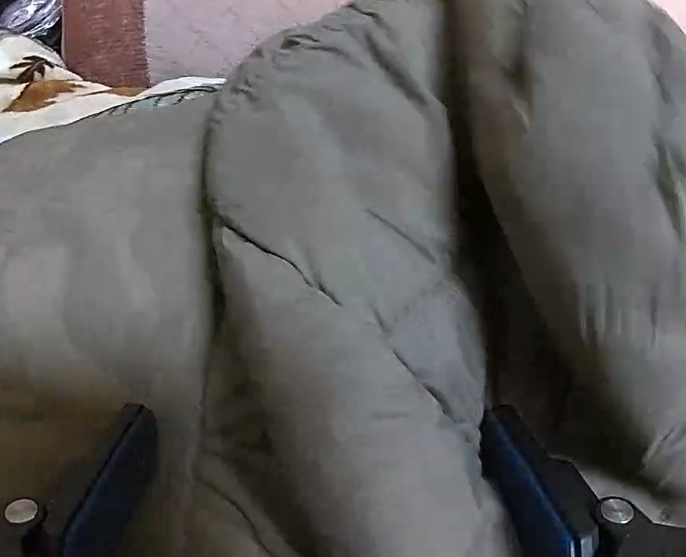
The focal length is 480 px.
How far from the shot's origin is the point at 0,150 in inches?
6.11

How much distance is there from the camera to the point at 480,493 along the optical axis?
89 mm

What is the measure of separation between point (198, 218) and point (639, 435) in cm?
12.7

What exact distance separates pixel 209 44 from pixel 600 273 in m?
0.368

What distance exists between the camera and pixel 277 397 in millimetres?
94

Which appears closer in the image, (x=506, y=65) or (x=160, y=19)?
(x=506, y=65)

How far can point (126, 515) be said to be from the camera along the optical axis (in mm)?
84

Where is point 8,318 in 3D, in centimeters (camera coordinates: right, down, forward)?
(-9.2, 1.1, 11.0)

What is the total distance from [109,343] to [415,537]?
0.085 m

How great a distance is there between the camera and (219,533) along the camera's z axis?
9.2 centimetres

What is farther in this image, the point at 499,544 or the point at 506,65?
the point at 506,65

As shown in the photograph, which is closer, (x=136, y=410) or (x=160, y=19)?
(x=136, y=410)

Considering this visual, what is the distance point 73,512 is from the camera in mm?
68

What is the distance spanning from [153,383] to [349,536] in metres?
0.058

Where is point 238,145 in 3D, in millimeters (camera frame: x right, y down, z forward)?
(-27, -35, 123)

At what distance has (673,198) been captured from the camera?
0.292 feet

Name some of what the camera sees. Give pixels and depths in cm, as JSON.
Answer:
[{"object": "grey padded jacket", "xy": [361, 259], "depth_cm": 10.8}]

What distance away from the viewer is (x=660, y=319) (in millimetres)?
87
